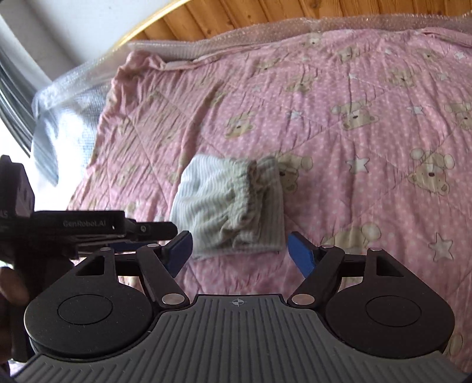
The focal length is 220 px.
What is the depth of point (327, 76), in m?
0.322
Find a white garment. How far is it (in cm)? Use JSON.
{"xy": [230, 202], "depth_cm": 20.8}
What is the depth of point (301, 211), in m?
0.214
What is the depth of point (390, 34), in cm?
30.7
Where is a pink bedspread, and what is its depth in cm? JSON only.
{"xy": [364, 117], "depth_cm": 24.2}
